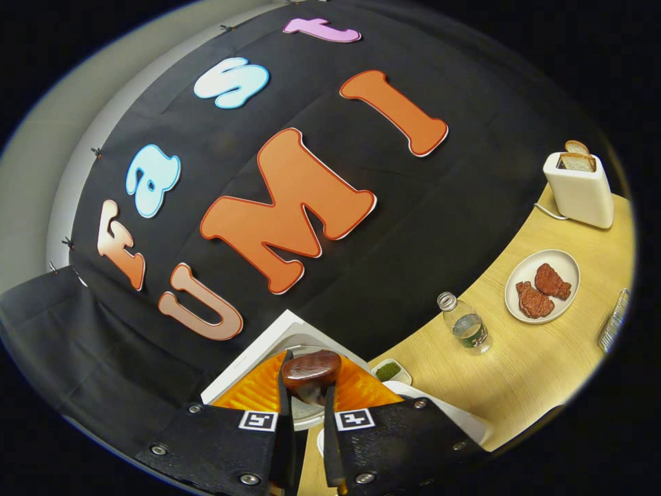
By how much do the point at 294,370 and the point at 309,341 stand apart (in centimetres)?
16.7

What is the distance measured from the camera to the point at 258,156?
0.452 m

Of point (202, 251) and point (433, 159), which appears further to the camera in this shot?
point (202, 251)

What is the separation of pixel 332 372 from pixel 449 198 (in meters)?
0.545

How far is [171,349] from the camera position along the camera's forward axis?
2.147ft

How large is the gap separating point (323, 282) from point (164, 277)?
50.7cm

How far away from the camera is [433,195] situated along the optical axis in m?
0.492

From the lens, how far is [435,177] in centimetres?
47.8

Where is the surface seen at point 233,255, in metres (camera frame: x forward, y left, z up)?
(0.526, 0.247, -0.020)

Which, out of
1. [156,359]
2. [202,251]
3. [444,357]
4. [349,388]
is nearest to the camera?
[349,388]

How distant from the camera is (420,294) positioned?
1.881 feet

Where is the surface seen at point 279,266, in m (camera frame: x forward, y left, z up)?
(0.534, 0.125, -0.053)

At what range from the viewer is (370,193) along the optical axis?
1.602 feet

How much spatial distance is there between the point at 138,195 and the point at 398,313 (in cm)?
89.4

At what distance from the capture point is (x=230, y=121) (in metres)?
0.425

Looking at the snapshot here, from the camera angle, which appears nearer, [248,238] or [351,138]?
[351,138]

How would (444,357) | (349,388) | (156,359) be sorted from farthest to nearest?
(156,359), (444,357), (349,388)

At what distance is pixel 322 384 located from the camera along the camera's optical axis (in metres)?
0.093

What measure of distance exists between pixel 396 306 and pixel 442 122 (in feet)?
1.917

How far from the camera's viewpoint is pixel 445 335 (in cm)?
49.3

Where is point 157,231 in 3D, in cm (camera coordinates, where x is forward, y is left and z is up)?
(50.6, 51.1, 6.0)

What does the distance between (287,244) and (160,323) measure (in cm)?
70.0

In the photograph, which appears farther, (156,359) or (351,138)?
(156,359)
